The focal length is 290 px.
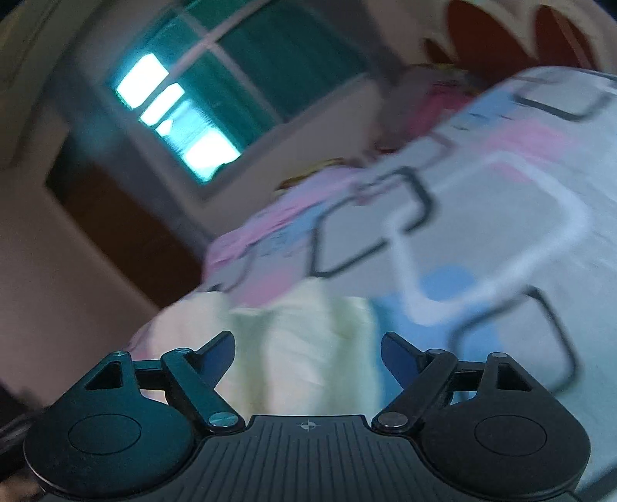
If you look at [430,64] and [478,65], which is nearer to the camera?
[478,65]

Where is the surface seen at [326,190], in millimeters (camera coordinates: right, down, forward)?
(51, -237, 877)

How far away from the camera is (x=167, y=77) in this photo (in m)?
1.563

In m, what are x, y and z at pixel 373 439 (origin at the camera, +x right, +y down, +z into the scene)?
(0.013, 0.035, 0.051)

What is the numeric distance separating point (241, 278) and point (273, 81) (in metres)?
1.566

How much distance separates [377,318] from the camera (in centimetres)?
31.5

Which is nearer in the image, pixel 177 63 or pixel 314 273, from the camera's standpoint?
pixel 314 273

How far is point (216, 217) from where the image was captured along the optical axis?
209.1 centimetres

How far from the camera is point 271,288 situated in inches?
21.79

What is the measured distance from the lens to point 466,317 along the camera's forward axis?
0.779 feet

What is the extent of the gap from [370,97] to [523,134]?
156.2cm

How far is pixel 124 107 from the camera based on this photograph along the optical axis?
1.608 metres

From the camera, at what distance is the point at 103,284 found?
7.330 feet

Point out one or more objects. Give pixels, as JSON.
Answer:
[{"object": "jacket", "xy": [309, 348]}]

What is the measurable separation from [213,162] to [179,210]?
1.448ft

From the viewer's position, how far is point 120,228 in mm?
2065

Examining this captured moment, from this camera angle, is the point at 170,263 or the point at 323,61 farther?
the point at 170,263

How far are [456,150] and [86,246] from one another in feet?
9.824
